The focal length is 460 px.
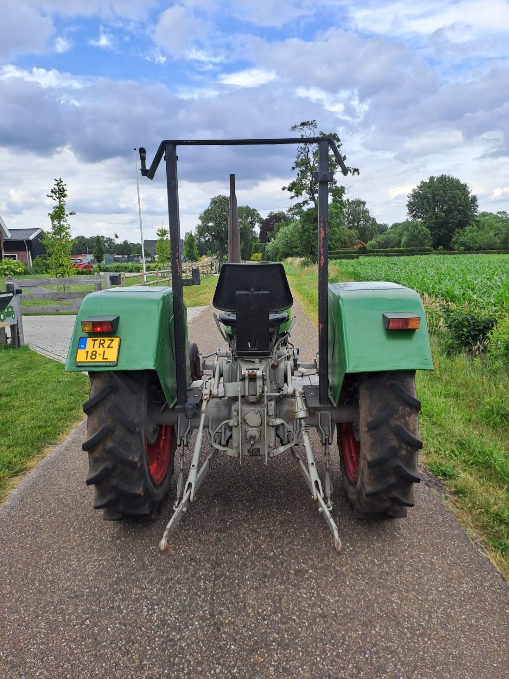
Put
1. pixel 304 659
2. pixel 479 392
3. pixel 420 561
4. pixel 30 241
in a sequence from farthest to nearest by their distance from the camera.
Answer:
1. pixel 30 241
2. pixel 479 392
3. pixel 420 561
4. pixel 304 659

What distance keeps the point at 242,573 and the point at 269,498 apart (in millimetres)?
749

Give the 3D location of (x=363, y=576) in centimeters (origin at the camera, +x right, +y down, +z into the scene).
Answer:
(55, 120, 233)

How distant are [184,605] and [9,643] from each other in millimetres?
739

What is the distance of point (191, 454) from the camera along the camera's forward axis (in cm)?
394

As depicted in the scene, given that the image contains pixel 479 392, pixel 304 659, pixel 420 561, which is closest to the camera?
pixel 304 659

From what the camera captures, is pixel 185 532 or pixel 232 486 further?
pixel 232 486

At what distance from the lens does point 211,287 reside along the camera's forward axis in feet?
74.7

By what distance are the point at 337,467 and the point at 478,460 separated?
3.46 ft

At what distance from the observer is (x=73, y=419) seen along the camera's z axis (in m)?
4.94

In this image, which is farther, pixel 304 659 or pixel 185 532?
pixel 185 532

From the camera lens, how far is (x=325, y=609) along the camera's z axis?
2.12 m

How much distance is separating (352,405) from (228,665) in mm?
1535

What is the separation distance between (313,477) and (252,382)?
653mm

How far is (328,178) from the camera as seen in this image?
94.6 inches

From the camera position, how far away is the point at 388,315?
2477 mm

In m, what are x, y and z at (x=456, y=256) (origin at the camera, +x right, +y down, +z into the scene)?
(20.22, -8.31, 46.38)

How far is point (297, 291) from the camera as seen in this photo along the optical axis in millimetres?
18016

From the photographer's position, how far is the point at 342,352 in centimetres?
254

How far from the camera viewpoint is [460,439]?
3873 millimetres

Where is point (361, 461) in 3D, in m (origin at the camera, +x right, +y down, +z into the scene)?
(0.59, 0.67, 2.56)

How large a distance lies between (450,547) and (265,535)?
103 cm
